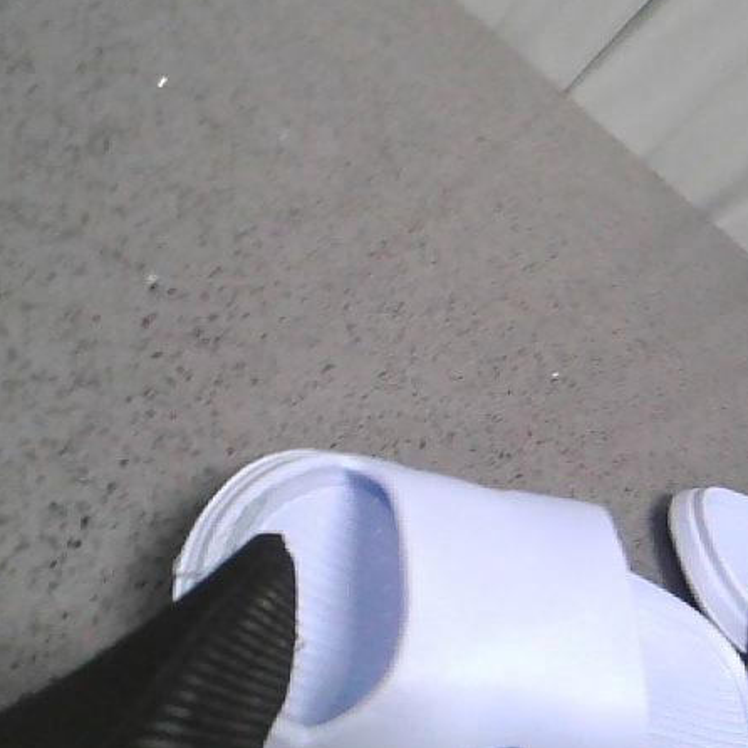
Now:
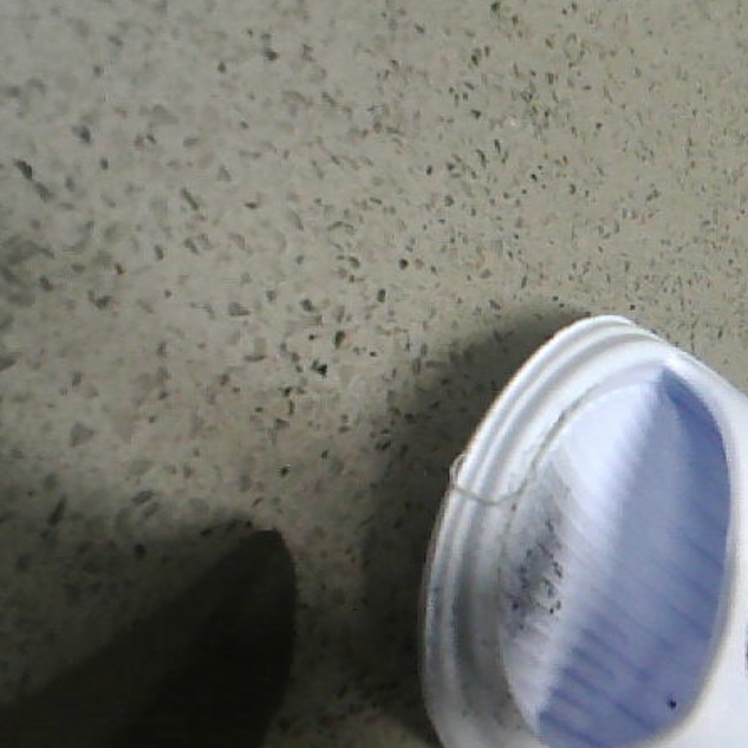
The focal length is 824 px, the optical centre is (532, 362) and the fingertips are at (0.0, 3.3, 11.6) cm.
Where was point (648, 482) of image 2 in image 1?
[370, 555]
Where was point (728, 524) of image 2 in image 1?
[401, 546]
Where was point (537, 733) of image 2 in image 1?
[297, 718]
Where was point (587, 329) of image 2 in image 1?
[268, 461]
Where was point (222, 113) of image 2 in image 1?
out of view
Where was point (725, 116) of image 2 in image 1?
[375, 302]
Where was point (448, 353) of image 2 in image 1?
[178, 511]
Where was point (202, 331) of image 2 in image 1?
out of view
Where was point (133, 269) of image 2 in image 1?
out of view
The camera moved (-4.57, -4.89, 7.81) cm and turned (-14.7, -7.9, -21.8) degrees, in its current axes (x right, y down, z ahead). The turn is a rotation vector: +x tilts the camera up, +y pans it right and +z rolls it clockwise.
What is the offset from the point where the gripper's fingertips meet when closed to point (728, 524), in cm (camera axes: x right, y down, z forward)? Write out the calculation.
Same point in image 1: (401, 546)
Lens distortion: small
Without the rotation = (401, 546) rotated by (14.7, 7.9, 21.8) degrees = (497, 297)
Parallax in x = 497 - 728 = -231 px
Pixels from centre = 497 - 532 = -35 px
Depth = (focal length · move right - pixels from centre · move ahead) / parallax = (824 · (-4.57) - (-35) · 7.81) / (-231) = (-3765.68 - (-273.35)) / (-231) = -3492.33 / (-231) = 15.1 cm
Right of the camera = (x - centre x) · depth / focal length = (728 - 532) · 15.1 / 824 = 3.6 cm
Down from the camera = (y - centre y) · depth / focal length = (524 - 362) · 15.1 / 824 = 3.0 cm
From the fingertips = (right, down, depth) - fingertips = (3.6, 3.0, 15.1) - (0.0, 3.3, 11.6) = (3.6, -0.3, 3.5) cm
If I closed now, would that point be between the fingertips? no
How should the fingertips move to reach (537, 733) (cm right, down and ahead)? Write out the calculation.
Same point in image 1: (297, 718)
Lens distortion: small
Without the rotation = (297, 718) rotated by (14.7, 7.9, 21.8) degrees = (358, 405)
Parallax in y = 405 - 733 = -328 px
Pixels from centre = 405 - 362 = 43 px
Depth = (focal length · move down - pixels from centre · move ahead) / parallax = (824 · (-4.89) - 43 · 7.81) / (-328) = (-4029.36 - 335.83) / (-328) = -4365.19 / (-328) = 13.3 cm
Right of the camera = (x - centre x) · depth / focal length = (537 - 532) · 13.3 / 824 = 0.1 cm
Down from the camera = (y - centre y) · depth / focal length = (733 - 362) · 13.3 / 824 = 6.0 cm
From the fingertips = (right, down, depth) - fingertips = (0.1, 6.0, 13.3) - (0.0, 3.3, 11.6) = (0.1, 2.7, 1.7) cm
If I closed now, would that point be between the fingertips? no
